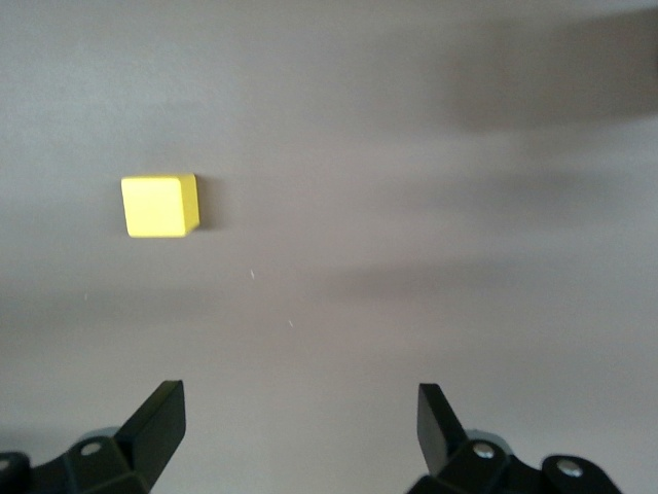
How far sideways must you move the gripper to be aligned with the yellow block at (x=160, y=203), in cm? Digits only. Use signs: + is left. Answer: +13.2
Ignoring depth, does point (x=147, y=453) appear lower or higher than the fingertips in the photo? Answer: lower
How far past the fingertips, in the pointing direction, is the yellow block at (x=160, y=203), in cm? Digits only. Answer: 18.5
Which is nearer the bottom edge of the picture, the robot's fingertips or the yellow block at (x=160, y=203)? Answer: the robot's fingertips
